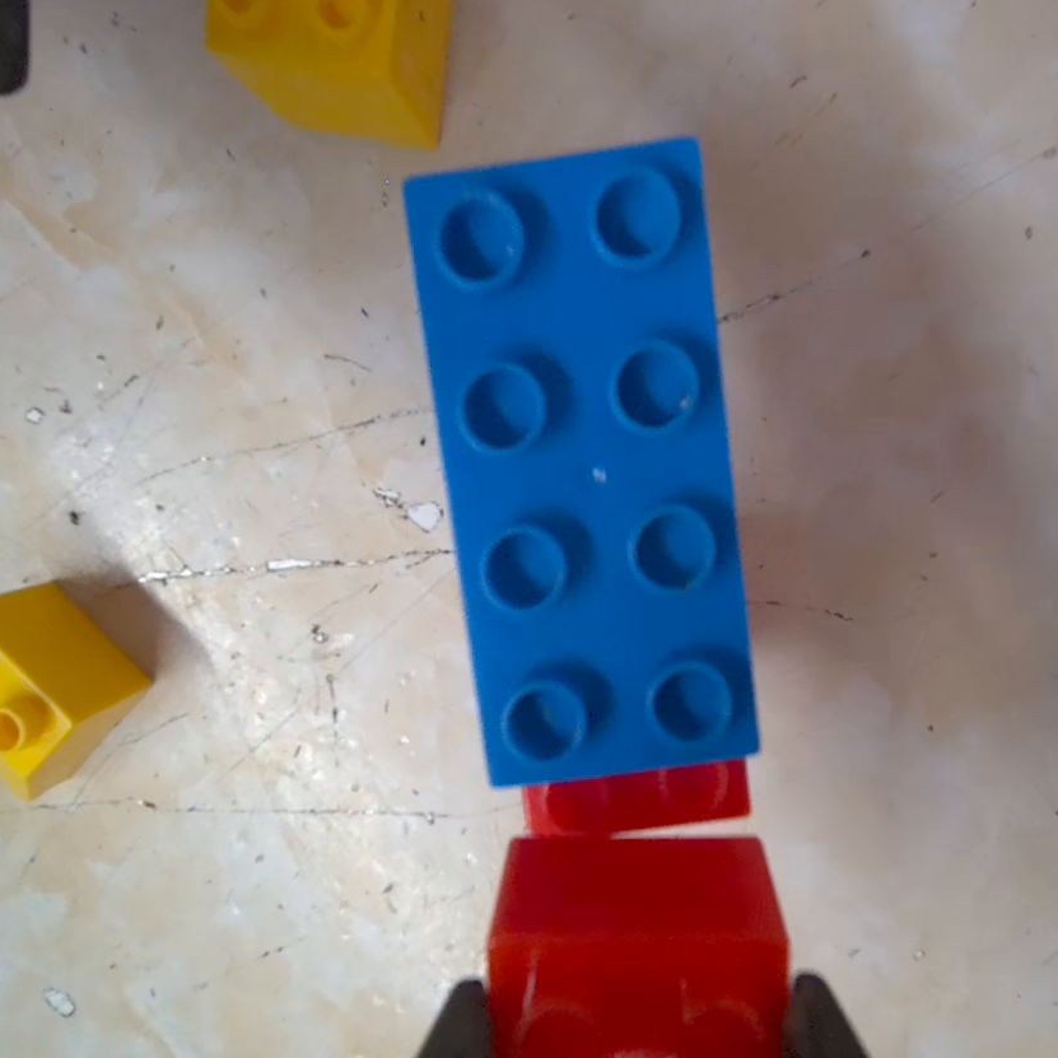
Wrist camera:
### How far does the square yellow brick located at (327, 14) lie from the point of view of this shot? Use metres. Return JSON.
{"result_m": 0.143}

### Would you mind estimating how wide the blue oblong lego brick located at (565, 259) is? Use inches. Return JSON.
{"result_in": 1.2}

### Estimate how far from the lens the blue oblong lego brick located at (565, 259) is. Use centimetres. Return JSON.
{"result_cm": 9.0}

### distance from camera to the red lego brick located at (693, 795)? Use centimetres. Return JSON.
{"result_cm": 10.5}

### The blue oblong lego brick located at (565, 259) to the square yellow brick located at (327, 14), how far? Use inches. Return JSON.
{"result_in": 3.5}

